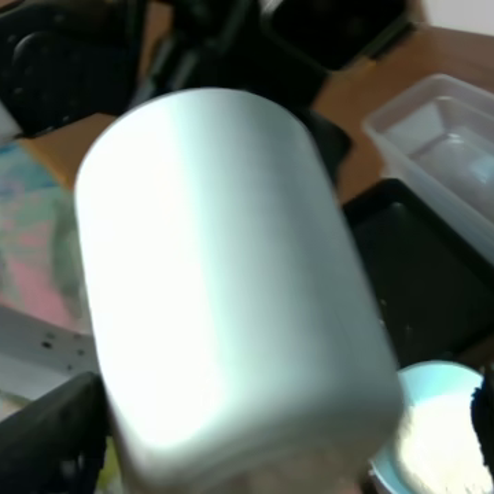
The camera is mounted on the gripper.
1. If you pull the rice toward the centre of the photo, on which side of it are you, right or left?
left
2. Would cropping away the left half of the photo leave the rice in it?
yes
